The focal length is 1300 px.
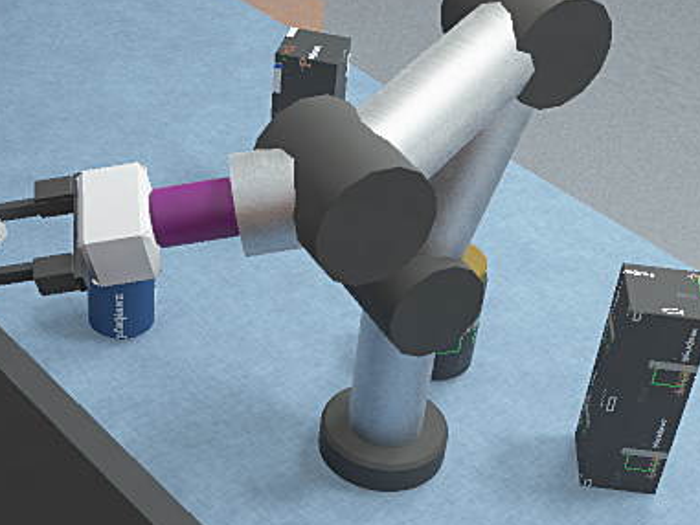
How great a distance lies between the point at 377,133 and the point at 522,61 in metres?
0.148

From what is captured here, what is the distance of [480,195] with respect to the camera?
1.030m

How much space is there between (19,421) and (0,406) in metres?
0.022

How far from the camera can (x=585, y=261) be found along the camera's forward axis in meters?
1.495

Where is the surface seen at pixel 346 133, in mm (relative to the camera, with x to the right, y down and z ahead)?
(-2, -83, 844)

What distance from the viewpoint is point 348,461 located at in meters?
1.152

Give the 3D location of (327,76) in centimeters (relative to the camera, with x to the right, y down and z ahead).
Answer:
(-2.4, -19.7, 138.8)

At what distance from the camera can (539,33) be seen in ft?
3.097

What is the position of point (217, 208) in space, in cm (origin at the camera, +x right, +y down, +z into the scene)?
(-8.6, -3.5, 85.0)

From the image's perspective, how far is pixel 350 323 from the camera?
135.9cm

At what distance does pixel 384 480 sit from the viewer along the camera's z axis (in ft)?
3.774

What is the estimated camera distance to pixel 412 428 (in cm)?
115.8

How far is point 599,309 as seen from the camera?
56.00 inches

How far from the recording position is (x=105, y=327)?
1.288 metres
